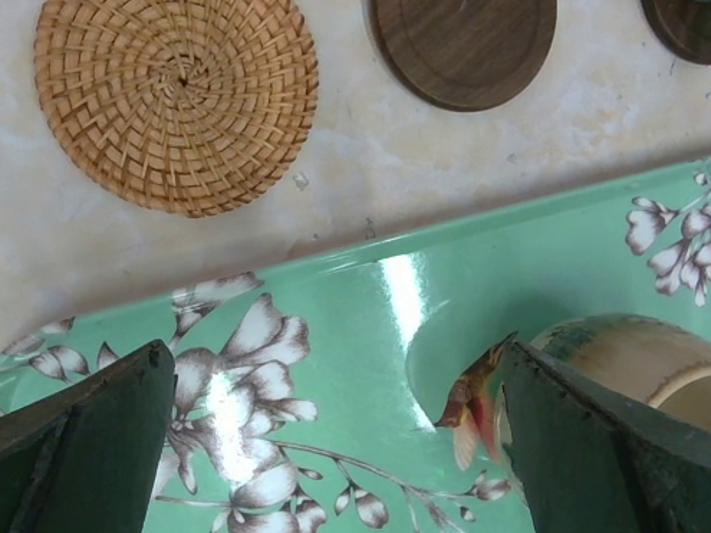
3D dist the dark coaster seen at (463, 19) to the woven coaster seen at (175, 73) = 12.6 cm
true distance the spot at pixel (131, 252) to the spot at pixel (249, 92) = 8.0 cm
depth to the dark coaster seen at (463, 19) = 25.0 cm
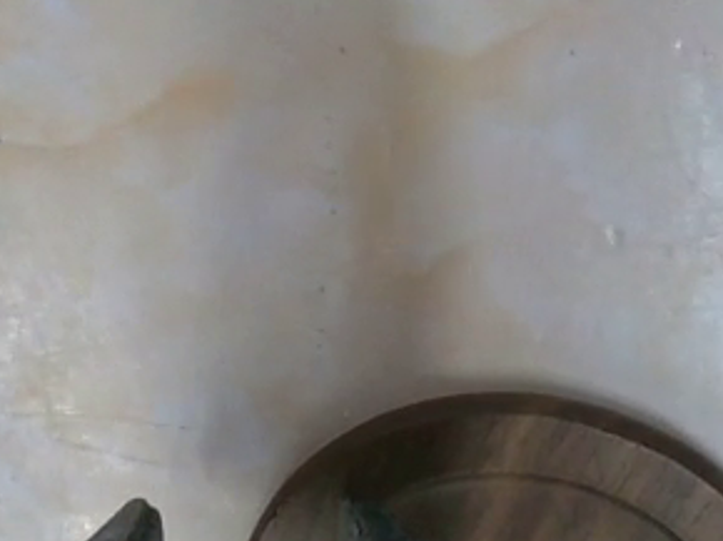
3D dist the spot at pixel (579, 532) to the pale marbled tabletop seen at (474, 88) = 6.7 cm
true distance the spot at pixel (43, 387) to the spot at pixel (644, 517) = 9.7 cm
depth to the pale marbled tabletop seen at (474, 88) = 13.7 cm
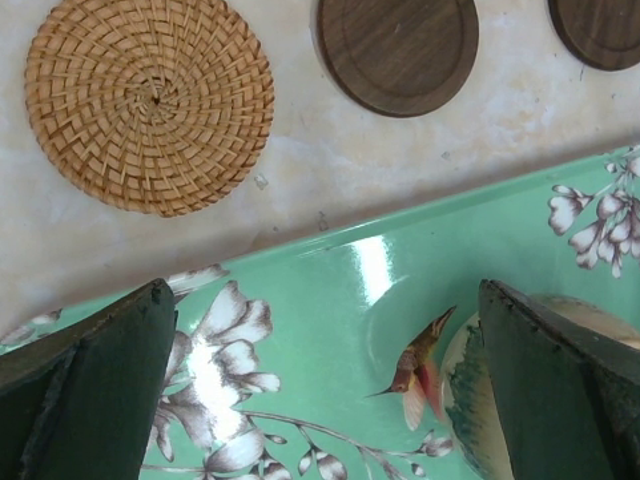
3D dist the woven coaster seen at (148, 92) to the spot at pixel (95, 392) = 16.5 cm
true distance the spot at pixel (321, 87) to the spot at pixel (575, 49) = 15.6 cm
depth to the woven coaster seen at (148, 92) = 23.1 cm
